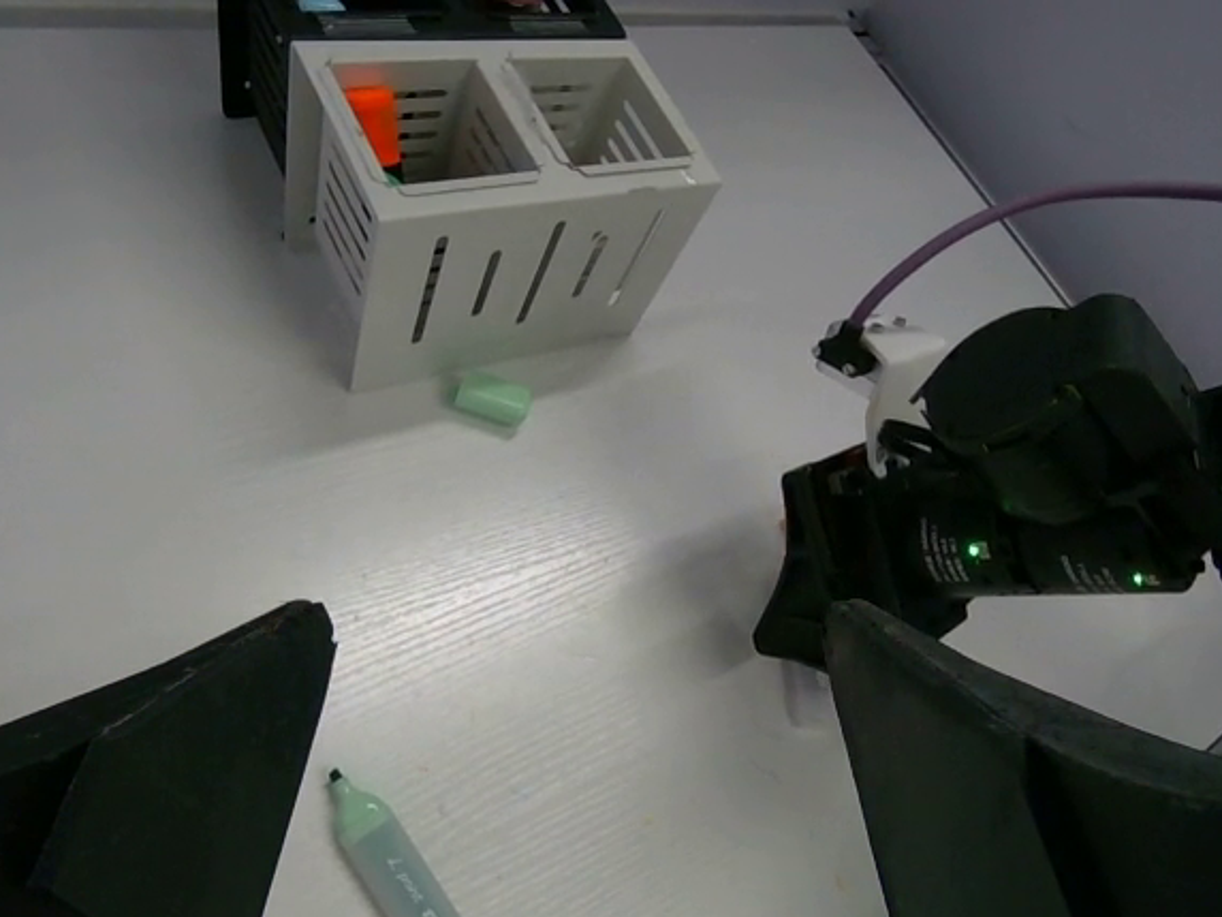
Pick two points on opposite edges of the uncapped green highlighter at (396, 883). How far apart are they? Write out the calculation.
Real span ≈ 2.5 cm
Edges: (372, 899), (426, 865)
Span in pixels = √((426 - 372)² + (899 - 865)²) = 64 px
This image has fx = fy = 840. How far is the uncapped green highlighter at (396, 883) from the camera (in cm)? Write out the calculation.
Depth = focal length × real span / span in pixels = 840 × 2.5 / 64 = 32.8 cm
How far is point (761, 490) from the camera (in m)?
0.518
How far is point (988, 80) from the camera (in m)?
0.793
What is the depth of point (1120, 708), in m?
0.540
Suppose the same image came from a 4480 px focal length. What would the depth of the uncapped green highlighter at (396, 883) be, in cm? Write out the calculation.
Depth = focal length × real span / span in pixels = 4480 × 2.5 / 64 = 175.0 cm
